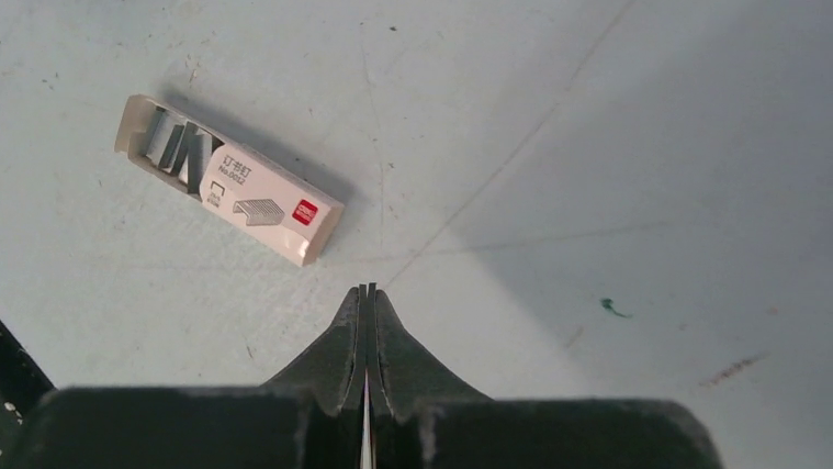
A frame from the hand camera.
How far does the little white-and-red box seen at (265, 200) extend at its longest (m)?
0.11 m
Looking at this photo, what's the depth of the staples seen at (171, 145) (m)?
0.21 m
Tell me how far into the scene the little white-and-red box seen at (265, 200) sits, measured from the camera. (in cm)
19 cm
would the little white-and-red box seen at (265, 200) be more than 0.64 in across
yes
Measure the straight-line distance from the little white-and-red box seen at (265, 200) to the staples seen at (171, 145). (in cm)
6 cm
